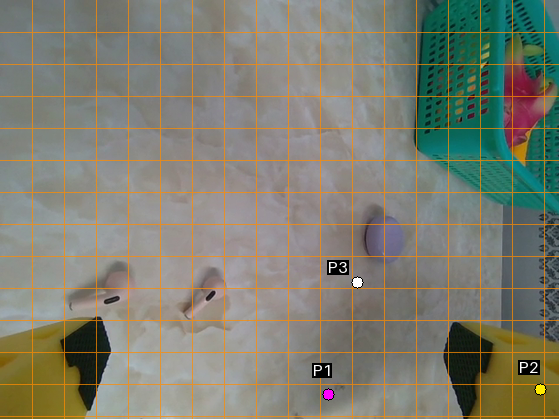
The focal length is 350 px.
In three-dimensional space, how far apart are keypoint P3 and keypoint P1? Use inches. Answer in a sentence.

Taking depth into account, keypoint P3 and keypoint P1 are 4.1 inches apart.

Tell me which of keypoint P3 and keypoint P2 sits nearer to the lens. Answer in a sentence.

When keypoint P3 and keypoint P2 are compared by distance to the camera, the closer is keypoint P2.

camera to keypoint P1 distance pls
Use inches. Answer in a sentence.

The photo places keypoint P1 at a depth of 11.9 inches.

